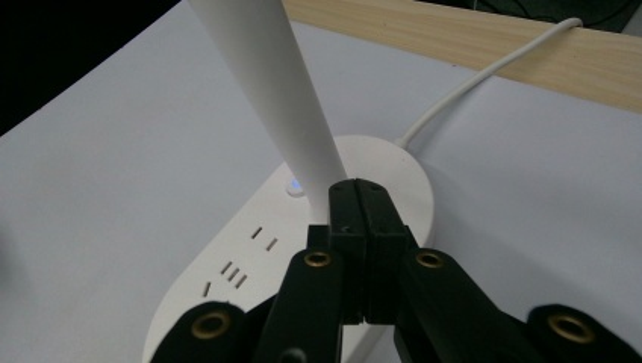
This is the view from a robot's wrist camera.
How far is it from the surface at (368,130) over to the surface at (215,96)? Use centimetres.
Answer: 16 cm
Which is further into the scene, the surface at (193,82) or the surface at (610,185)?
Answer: the surface at (193,82)
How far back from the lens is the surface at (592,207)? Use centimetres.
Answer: 17 cm
